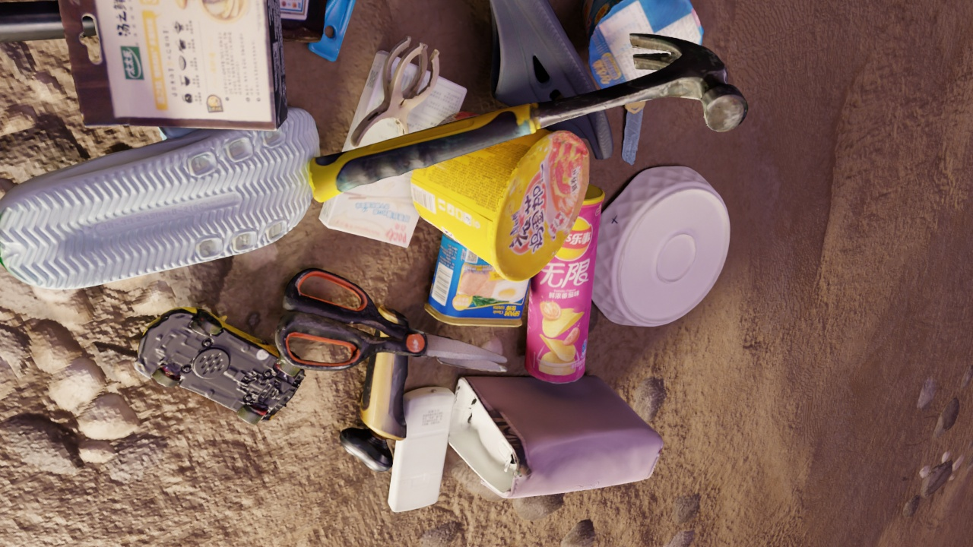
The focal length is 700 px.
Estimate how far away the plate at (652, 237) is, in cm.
82.8
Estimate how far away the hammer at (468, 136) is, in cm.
53.9
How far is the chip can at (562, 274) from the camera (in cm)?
74.7
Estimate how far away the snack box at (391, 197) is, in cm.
62.0
